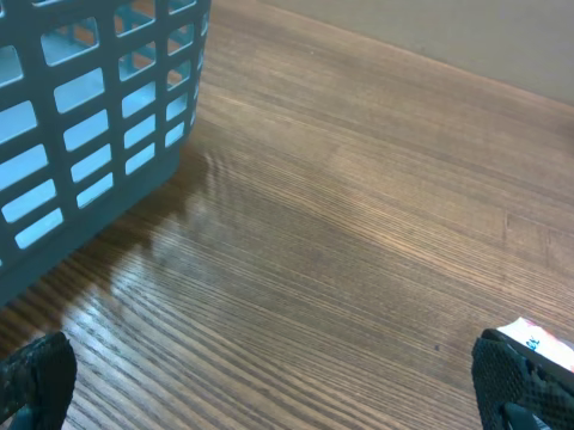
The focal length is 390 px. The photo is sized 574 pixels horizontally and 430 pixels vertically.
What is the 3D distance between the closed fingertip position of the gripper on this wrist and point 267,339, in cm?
14.6

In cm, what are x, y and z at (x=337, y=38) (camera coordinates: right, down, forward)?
(7.0, -24.6, 54.2)

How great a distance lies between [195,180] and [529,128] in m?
0.394

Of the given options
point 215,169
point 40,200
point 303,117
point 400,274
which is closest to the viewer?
point 40,200

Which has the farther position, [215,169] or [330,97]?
[330,97]

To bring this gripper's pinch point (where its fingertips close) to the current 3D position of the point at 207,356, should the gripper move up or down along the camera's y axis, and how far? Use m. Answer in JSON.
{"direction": "down", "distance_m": 0.048}

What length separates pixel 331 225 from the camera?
1.006 feet

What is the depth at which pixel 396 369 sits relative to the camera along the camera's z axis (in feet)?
0.775

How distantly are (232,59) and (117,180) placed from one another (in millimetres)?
279

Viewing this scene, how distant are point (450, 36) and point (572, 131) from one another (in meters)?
0.195

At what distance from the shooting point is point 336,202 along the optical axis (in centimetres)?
32.4

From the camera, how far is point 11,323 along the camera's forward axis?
0.215m

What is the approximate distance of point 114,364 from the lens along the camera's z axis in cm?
21.0

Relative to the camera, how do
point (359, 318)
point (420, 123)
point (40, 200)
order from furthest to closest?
point (420, 123) > point (359, 318) > point (40, 200)

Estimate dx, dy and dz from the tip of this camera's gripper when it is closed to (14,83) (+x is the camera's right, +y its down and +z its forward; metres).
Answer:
(-0.096, -0.082, 0.043)

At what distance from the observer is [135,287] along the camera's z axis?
24.3cm

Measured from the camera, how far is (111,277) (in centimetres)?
24.5

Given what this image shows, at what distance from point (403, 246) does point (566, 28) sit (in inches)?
15.29

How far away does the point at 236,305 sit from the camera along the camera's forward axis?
247mm

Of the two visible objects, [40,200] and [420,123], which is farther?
[420,123]

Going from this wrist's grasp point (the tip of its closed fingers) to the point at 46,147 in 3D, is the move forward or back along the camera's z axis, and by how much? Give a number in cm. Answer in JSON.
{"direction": "forward", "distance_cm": 7.2}

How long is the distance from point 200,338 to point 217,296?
0.029 meters

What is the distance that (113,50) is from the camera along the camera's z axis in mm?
172

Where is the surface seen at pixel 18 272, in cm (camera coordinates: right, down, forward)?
(-15.0, 3.2, 21.1)

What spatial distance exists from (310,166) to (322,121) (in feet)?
0.248

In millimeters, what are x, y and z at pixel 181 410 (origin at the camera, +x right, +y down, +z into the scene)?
(-56, 103, 201)

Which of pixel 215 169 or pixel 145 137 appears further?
pixel 215 169
